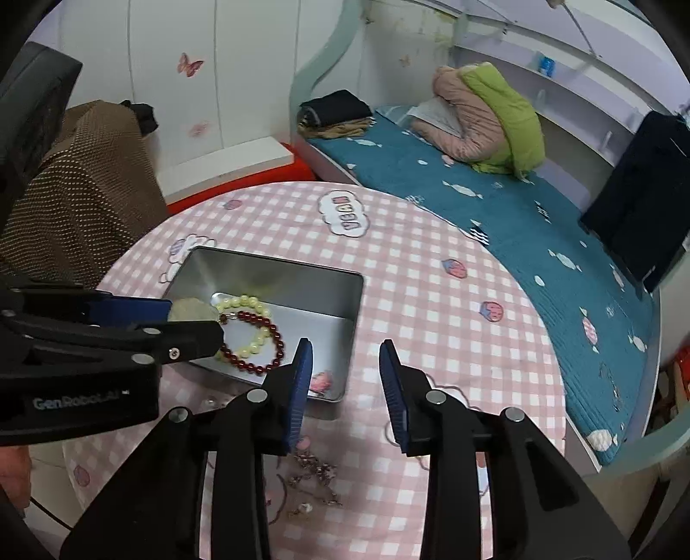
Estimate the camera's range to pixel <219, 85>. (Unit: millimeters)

880 mm.

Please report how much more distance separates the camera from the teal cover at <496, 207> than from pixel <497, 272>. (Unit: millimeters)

605 mm.

